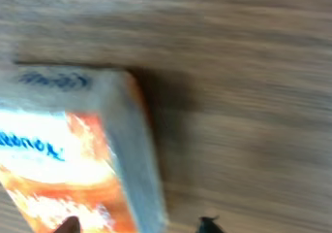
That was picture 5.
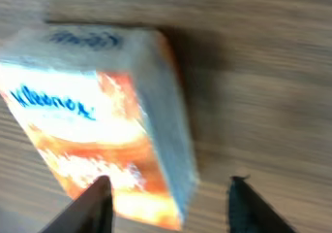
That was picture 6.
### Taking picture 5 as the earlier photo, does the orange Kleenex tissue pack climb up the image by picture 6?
Yes

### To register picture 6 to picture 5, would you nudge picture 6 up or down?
Down

